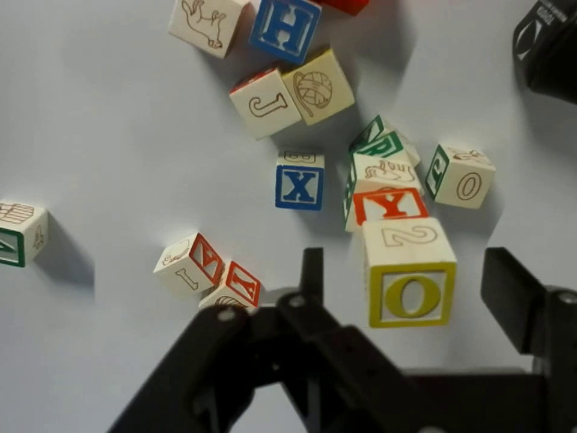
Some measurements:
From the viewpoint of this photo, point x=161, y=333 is 379 mm away.
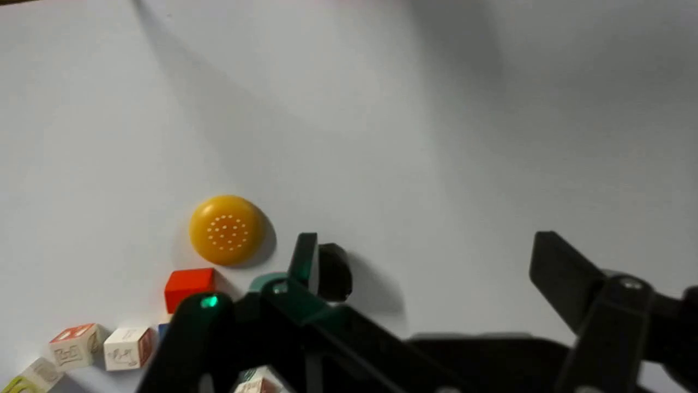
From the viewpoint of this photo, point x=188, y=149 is 380 mm away.
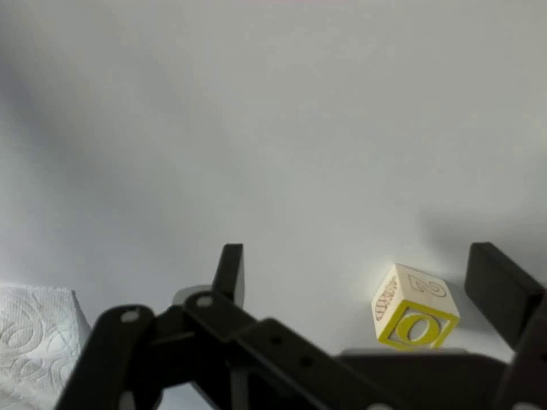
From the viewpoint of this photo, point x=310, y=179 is 203 mm away.
